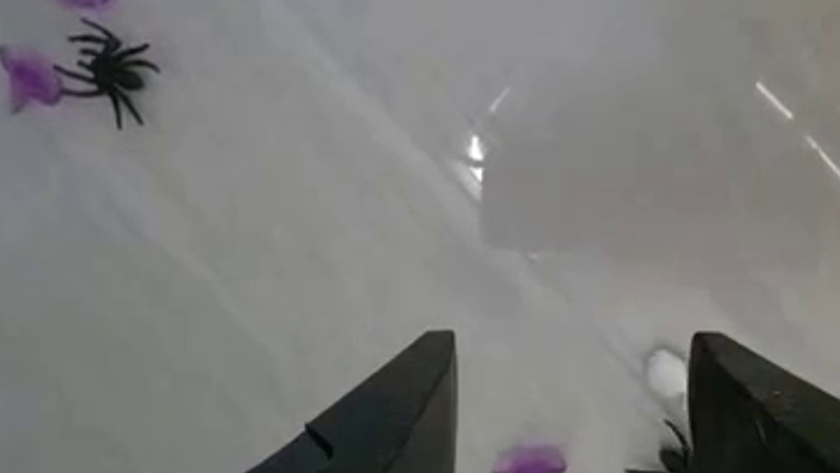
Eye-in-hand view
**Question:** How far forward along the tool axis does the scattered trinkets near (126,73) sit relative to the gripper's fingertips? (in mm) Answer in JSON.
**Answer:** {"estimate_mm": 149}

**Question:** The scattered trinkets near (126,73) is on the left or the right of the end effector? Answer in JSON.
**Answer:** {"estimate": "left"}

